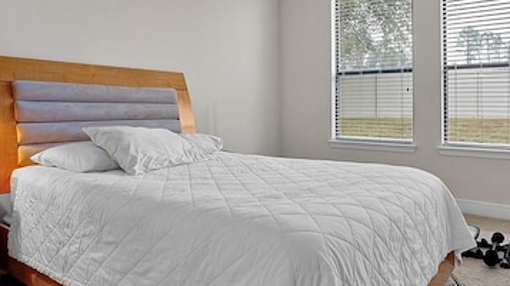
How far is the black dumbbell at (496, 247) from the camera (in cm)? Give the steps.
Endpoints: (496, 231), (496, 265)
Actual span ≈ 22.7 cm
Span in the image = 265 - 231 = 34 px
Focal length ≈ 410 px
Depth = focal length × actual span / span in the image = 410 × 22.7 / 34 = 273.7 cm
